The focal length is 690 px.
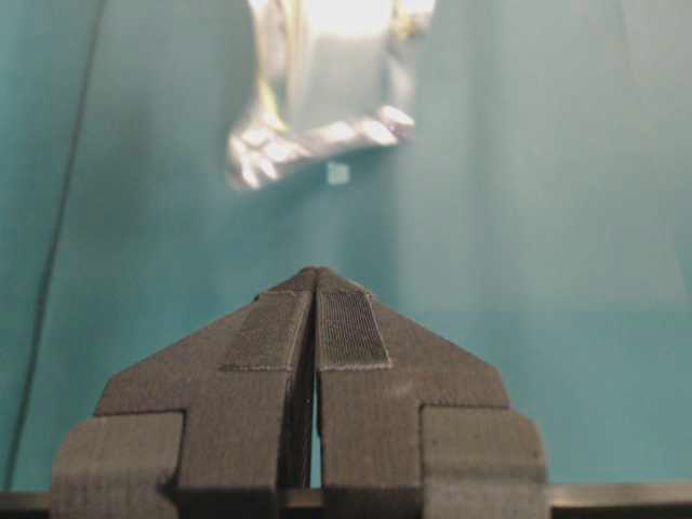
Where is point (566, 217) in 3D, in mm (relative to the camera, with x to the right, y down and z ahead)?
(85, -13, 251)

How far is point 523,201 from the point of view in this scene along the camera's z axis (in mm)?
253

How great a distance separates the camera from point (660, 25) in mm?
284

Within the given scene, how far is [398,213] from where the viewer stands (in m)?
0.248

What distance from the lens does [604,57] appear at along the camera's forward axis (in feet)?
0.915

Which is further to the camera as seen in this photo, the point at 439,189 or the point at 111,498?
the point at 439,189

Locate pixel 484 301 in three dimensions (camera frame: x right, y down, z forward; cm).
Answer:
(5.2, 1.6, 23.6)

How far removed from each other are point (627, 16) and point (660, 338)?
139 millimetres

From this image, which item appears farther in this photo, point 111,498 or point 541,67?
point 541,67

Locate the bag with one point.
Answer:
(323,120)

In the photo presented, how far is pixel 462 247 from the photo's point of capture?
244 millimetres

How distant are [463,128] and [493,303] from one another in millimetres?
71

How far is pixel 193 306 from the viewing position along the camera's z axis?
0.233 metres

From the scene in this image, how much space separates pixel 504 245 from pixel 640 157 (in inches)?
2.65

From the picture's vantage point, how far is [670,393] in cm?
22.5

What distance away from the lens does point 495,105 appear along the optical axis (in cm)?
26.9

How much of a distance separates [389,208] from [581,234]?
70 millimetres
